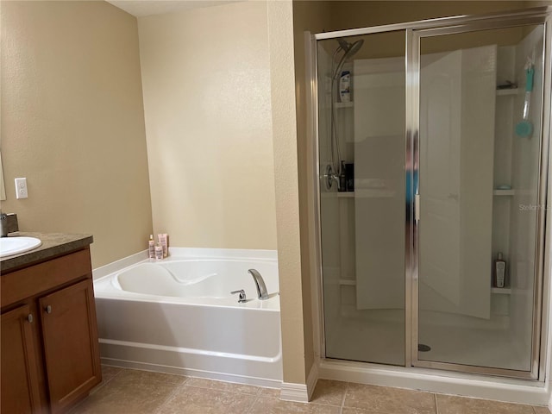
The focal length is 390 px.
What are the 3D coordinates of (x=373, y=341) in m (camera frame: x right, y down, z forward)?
(0.59, 0.82, 2.40)

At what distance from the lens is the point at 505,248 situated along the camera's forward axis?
2326 millimetres

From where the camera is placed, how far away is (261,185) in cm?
304

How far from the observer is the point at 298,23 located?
6.39ft

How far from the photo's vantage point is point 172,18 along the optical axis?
3.08 m

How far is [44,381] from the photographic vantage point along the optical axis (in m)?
1.78

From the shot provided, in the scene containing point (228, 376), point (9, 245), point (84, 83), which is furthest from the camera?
point (84, 83)

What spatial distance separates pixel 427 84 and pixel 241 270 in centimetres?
184

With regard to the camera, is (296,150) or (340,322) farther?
(340,322)

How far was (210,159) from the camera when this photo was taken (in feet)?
10.3

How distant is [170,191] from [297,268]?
5.53ft

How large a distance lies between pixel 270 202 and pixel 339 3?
1563 millimetres

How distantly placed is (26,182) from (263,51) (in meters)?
1.80

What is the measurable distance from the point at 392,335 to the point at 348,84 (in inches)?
63.0

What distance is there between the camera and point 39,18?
7.59 feet

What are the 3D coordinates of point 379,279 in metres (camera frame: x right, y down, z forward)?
(0.70, 0.49, 2.66)

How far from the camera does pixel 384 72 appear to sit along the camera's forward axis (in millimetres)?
2455

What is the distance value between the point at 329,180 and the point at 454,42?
3.34 ft

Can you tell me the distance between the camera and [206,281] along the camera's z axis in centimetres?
312

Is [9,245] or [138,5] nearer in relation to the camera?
[9,245]

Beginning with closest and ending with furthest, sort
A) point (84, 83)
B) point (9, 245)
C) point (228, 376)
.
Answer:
point (9, 245) < point (228, 376) < point (84, 83)

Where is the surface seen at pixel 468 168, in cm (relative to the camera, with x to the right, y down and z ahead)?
(115, -23, 236)

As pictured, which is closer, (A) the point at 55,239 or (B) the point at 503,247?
(A) the point at 55,239
